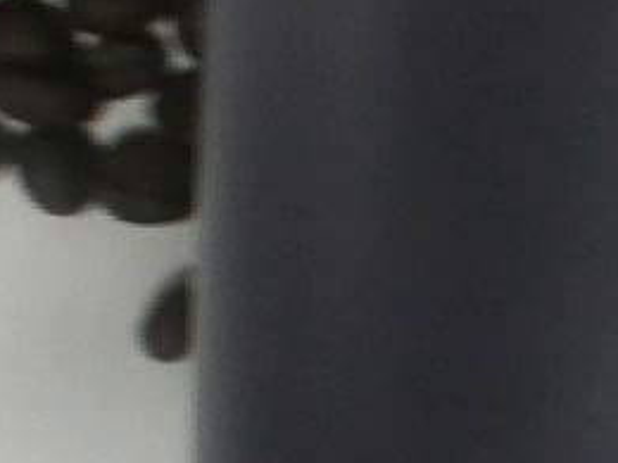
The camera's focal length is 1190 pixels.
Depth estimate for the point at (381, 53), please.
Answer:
Approx. 6.2 cm
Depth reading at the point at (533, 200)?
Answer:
Approx. 6.1 cm
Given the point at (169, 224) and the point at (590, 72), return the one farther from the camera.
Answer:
The point at (169, 224)
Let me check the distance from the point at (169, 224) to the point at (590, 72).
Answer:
Approx. 7.4 cm
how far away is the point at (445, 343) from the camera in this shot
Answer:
Approx. 6.2 cm
